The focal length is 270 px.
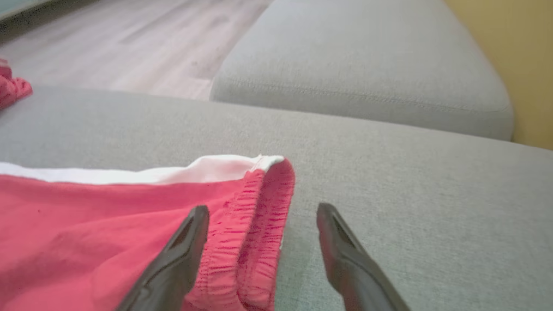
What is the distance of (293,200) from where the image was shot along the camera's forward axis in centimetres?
23.1

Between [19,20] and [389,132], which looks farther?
[19,20]

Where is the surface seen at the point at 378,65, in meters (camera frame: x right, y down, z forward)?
(0.179, -0.157, 0.510)

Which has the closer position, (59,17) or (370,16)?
(370,16)

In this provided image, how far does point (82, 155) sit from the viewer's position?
270 mm

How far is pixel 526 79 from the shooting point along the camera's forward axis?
520mm

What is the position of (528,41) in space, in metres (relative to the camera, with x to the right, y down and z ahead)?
(0.473, -0.214, 0.541)

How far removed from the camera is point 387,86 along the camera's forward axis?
0.482m

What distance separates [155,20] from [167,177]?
6.729 feet

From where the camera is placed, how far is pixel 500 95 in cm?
48.8

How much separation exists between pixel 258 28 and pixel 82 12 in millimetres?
2207

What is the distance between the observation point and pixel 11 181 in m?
0.214

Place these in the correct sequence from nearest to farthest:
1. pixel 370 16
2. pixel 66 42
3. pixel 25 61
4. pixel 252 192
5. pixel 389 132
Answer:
1. pixel 252 192
2. pixel 389 132
3. pixel 370 16
4. pixel 25 61
5. pixel 66 42

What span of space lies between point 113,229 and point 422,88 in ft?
1.617

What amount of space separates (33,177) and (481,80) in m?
0.658

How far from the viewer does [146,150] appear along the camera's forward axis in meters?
0.278

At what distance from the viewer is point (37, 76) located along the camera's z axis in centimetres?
127.0

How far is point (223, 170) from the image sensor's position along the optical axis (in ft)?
0.663

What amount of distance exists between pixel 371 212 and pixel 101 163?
0.263 metres

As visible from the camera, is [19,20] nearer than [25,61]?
No

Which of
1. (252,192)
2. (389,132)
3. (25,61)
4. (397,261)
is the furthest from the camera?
(25,61)

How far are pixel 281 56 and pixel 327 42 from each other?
0.329 ft

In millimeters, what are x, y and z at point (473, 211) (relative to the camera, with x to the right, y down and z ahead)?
(170, 48, 237)
